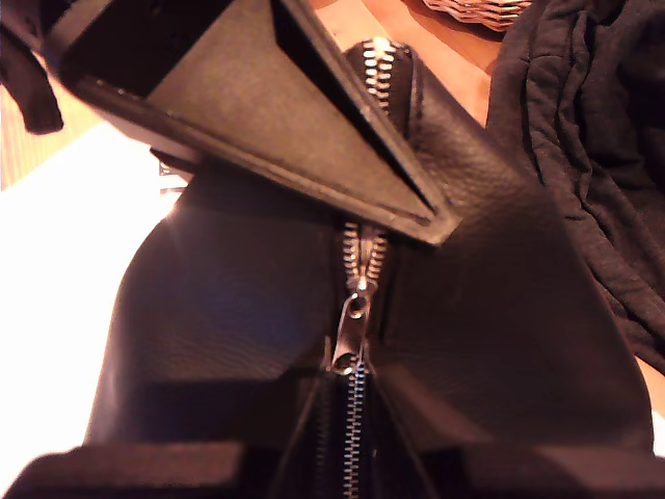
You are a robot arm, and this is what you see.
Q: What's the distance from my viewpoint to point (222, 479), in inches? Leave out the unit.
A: 2.1
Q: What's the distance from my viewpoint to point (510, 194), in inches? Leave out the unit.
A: 4.4
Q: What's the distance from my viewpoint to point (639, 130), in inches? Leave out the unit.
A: 12.6
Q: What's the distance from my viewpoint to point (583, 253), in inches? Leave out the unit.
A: 11.2
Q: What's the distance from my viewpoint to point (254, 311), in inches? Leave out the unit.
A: 4.6
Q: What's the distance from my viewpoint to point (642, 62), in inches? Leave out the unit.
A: 11.5
